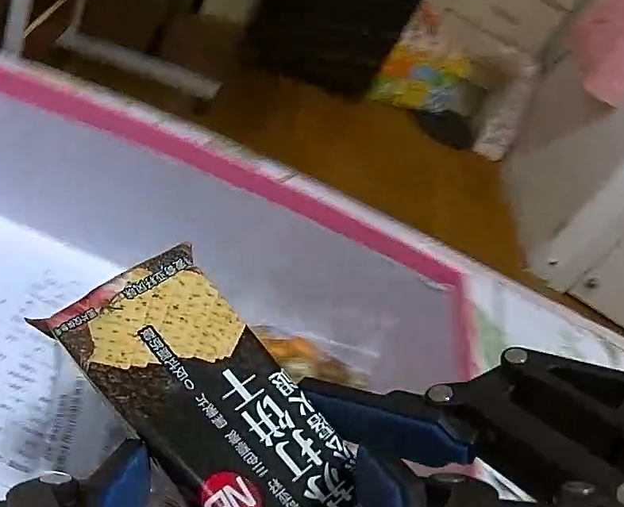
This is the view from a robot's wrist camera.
For this image, determine the depth of pixel (616, 424).
=> 14.0 cm
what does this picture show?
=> it shows a gripper holding a mostly black snack packet with chinese writing above a pink-edged surface.
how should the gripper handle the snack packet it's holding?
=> hold it gently so the contents don't get crushed.
Does the black cracker packet at (194, 378) sit beyond the 21 cm mark from the camera? (yes/no)
=> no
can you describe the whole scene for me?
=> a gripper with dark jaws is holding a packaged snack over a pale surface with a pink border. there's a printed paper on the left and a small clear packet with something orange-brown inside behind the snack. in the background there's a brown floor with a colorful bag and some white furniture.
